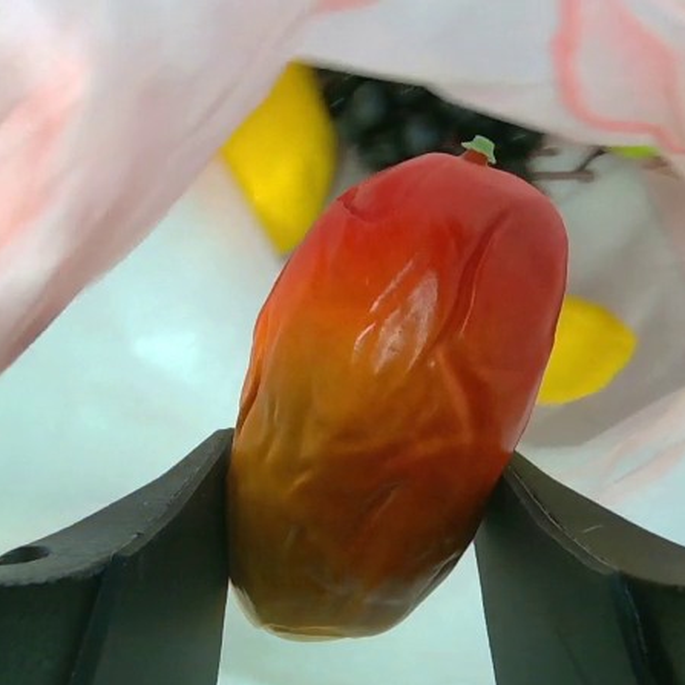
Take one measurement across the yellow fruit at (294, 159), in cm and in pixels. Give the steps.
Real size: about 4.2 cm
Endpoints: (246, 120), (329, 188)
Size in pixels = sqrt((329 - 246)^2 + (188 - 120)^2) = 107 px
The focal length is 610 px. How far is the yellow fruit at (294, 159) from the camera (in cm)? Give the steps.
Depth = focal length * real size / size in pixels = 610 * 4.2 / 107 = 23.9 cm
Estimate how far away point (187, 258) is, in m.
0.312
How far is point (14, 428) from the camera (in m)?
0.313
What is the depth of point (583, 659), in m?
0.071
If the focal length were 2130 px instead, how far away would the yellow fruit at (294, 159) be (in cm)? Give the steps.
Depth = focal length * real size / size in pixels = 2130 * 4.2 / 107 = 83.6 cm
